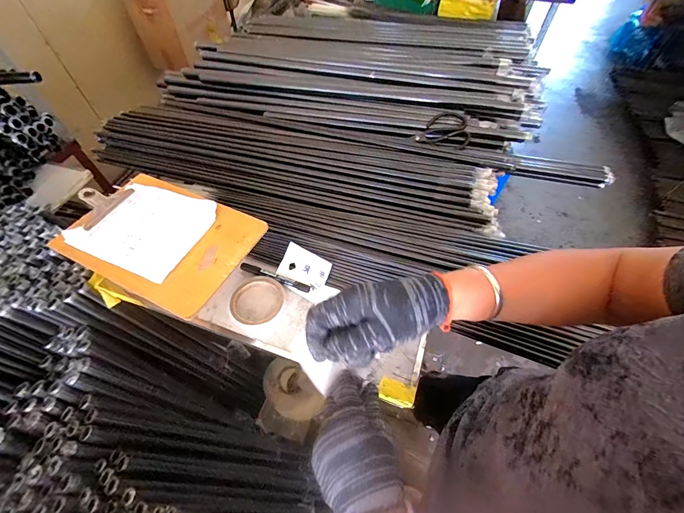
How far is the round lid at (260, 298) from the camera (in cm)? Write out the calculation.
Opposite edges: (230, 301), (283, 301)
True size across the line of sight ≈ 9.5 cm
Size in pixels = 283 - 230 = 53 px
Focal length ≈ 320 px
Depth = focal length · true size / size in pixels = 320 · 9.5 / 53 = 57.4 cm
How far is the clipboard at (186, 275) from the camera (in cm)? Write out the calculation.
Opposite edges: (54, 237), (199, 310)
True size across the line of sight ≈ 26.2 cm
Size in pixels = √((199 - 54)² + (310 - 237)²) = 162 px
Depth = focal length · true size / size in pixels = 320 · 26.2 / 162 = 51.8 cm
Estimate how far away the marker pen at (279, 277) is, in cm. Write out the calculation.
Opposite edges: (240, 265), (310, 289)
True size across the line of sight ≈ 13.8 cm
Size in pixels = √((310 - 240)² + (289 - 265)²) = 74 px
Depth = focal length · true size / size in pixels = 320 · 13.8 / 74 = 59.7 cm
